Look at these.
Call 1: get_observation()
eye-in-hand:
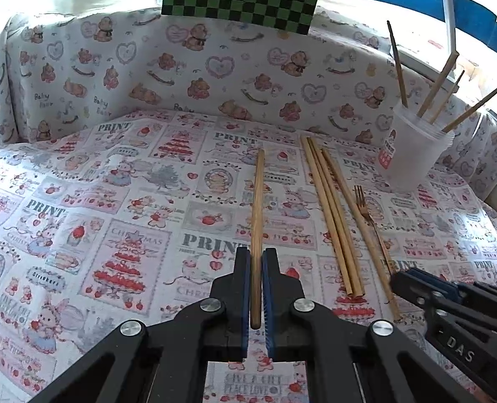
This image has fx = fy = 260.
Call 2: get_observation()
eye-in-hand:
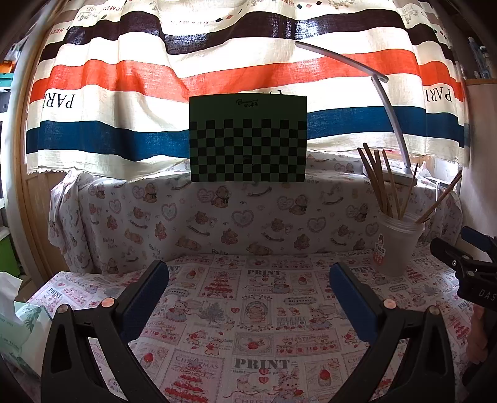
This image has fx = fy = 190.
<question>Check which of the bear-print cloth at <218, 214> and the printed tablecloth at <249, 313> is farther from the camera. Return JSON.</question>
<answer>{"estimate": "bear-print cloth"}</answer>
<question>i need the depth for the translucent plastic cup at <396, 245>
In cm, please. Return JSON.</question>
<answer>{"estimate_cm": 23.1}</answer>
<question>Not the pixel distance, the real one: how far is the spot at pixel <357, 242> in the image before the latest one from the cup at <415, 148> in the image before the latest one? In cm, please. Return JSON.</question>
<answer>{"estimate_cm": 15.1}</answer>
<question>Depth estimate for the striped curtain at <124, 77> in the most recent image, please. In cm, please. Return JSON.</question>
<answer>{"estimate_cm": 22.9}</answer>
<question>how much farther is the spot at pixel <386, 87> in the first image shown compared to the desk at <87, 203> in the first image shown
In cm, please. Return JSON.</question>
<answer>{"estimate_cm": 10.8}</answer>
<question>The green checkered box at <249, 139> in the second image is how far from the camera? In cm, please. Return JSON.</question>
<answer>{"estimate_cm": 25.6}</answer>
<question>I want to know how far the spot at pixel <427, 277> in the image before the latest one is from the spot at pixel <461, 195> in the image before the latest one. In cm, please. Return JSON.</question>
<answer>{"estimate_cm": 31.2}</answer>
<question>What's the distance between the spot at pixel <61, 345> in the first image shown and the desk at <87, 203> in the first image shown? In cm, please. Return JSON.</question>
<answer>{"estimate_cm": 12.7}</answer>
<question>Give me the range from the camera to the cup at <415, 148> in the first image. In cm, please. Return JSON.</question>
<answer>{"estimate_cm": 26.5}</answer>
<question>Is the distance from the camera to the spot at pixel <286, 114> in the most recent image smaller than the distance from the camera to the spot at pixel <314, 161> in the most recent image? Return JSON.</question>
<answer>{"estimate": true}</answer>
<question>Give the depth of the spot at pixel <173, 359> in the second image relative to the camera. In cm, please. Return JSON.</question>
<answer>{"estimate_cm": 13.4}</answer>
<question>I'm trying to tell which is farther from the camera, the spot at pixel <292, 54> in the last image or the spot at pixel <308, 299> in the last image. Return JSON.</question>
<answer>{"estimate": "spot at pixel <292, 54> in the last image"}</answer>
